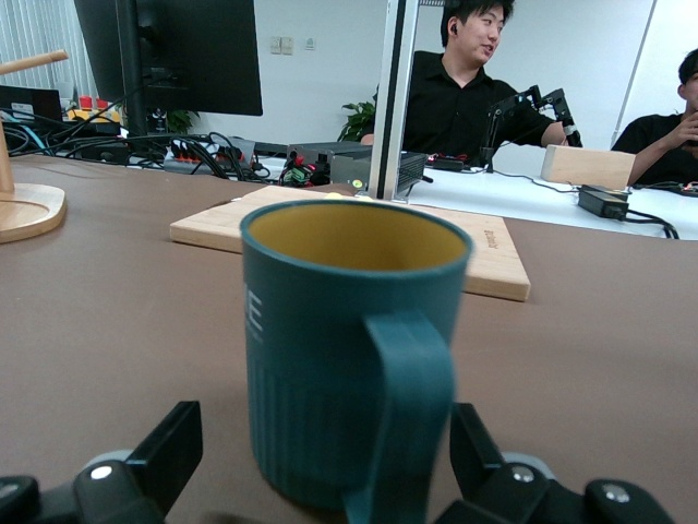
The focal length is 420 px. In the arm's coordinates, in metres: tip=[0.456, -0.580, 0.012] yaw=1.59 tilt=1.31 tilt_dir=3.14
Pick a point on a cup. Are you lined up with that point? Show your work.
Cup: pixel (344, 349)
Spot straight below the gripper: (322, 464)
Error right in the picture ≈ 0.003 m
Error up in the picture ≈ -0.030 m (as if seen from straight overhead; perspective puts the point's pixel above the landing spot)
Picture right, in the arm's axes = (cos(yaw), sin(yaw)) = (cos(1.59), sin(1.59)) = (-0.019, 1.000)
Picture up, in the arm's axes = (-sin(yaw), cos(yaw)) = (-1.000, -0.019)
Move = error right * picture right + error up * picture up = 0.003 * (-0.019, 1.000) + (-0.030) * (-1.000, -0.019) = (0.030, 0.004) m
Target = tip + move = (0.456, -0.580) + (0.030, 0.004) = (0.486, -0.576) m
Length of the move = sqrt(0.030^2 + 0.004^2) = 0.030 m
Lined up (within 0.02 m)? 0.030 >= 0.02, so no
